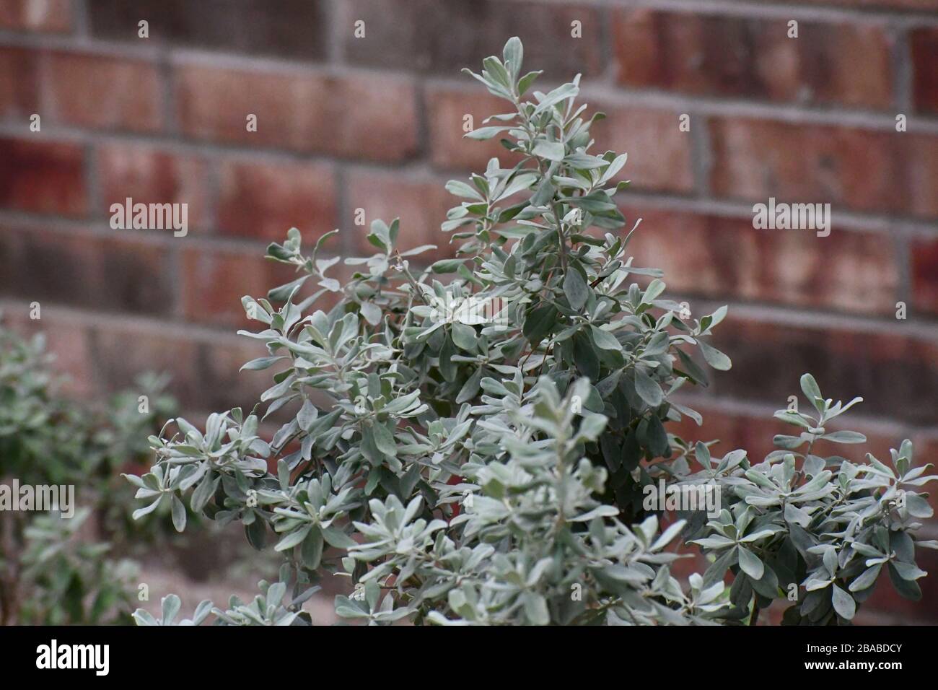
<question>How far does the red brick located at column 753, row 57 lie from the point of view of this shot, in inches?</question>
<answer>The red brick located at column 753, row 57 sits about 48.4in away.</answer>
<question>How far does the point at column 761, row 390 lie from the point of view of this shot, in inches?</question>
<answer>The point at column 761, row 390 sits about 50.0in away.</answer>
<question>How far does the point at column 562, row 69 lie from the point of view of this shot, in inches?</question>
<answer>The point at column 562, row 69 sits about 50.0in away.</answer>
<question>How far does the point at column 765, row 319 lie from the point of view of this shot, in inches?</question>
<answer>The point at column 765, row 319 sits about 49.6in away.</answer>
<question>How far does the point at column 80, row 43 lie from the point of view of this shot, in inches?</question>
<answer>The point at column 80, row 43 sits about 55.0in away.</answer>
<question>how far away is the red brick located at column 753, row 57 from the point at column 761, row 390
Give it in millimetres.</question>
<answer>Around 242mm.</answer>
